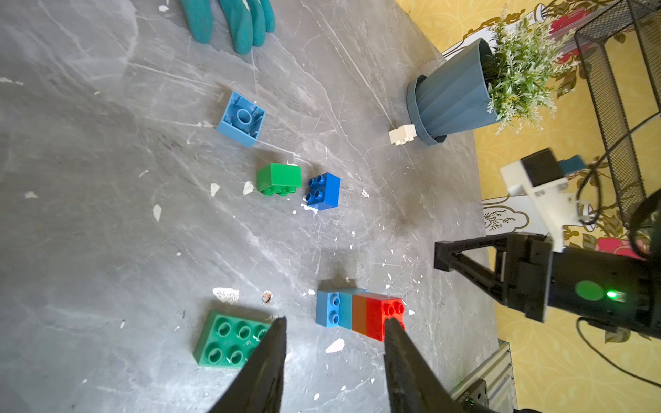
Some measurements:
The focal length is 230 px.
If the gripper pulled the small green brick at <279, 178> sideways toward itself, which way would the small green brick at <279, 178> slide, left or right, from the camera's view? Right.
Which way should the long green brick at <229, 337> slide to get closer to the centre of the photo, right or left? Right.
After an up-down flip of the picture, where would the orange-brown brick at <359, 314> sit relative to the light-blue square brick at <241, 118>: right or left? Right.
If a card slides sideways across the lens and the white brick at <402, 135> is still visible after the light-blue square brick at <241, 118> is hidden, which side did the card come from, right or left? Left.
In the camera image, which one lacks the other on its left side: the orange-brown brick at <359, 314> or the long green brick at <229, 337>? The long green brick.
